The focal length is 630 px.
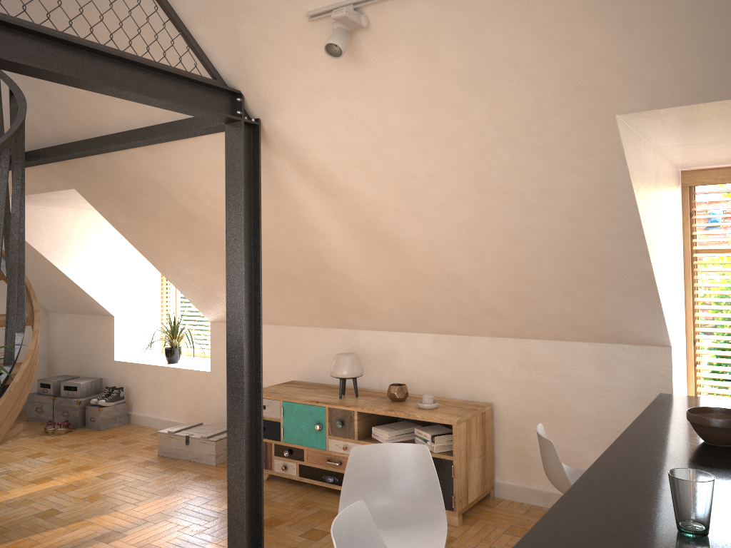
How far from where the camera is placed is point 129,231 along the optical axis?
502 cm

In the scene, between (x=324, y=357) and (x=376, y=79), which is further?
(x=324, y=357)

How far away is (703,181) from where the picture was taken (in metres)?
4.11

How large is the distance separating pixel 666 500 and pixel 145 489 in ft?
12.5

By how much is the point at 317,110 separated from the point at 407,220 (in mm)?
855

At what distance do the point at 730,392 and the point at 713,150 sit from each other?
1602 millimetres

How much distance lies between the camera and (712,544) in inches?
58.3

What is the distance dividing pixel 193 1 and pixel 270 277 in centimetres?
231

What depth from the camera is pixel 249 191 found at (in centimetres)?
343

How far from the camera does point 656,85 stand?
2.46 meters

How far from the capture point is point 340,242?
4.09 meters

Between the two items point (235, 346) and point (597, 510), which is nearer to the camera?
point (597, 510)

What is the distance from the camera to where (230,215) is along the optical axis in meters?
3.35

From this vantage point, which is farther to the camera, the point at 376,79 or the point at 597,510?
the point at 376,79

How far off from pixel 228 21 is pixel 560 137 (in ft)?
5.32

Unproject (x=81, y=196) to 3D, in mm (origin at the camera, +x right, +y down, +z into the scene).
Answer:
(-2384, -424, 5301)

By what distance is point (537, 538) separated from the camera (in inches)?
60.0

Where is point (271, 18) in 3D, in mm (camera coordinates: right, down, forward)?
(-426, -1036, 2869)

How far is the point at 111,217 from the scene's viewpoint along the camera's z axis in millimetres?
4948

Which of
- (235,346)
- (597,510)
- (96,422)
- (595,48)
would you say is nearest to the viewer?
(597,510)

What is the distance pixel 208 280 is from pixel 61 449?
2068 millimetres

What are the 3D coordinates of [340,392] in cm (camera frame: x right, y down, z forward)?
(-18, 103, 451)

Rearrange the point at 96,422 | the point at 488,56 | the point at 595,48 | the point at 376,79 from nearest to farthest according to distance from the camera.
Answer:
the point at 595,48, the point at 488,56, the point at 376,79, the point at 96,422
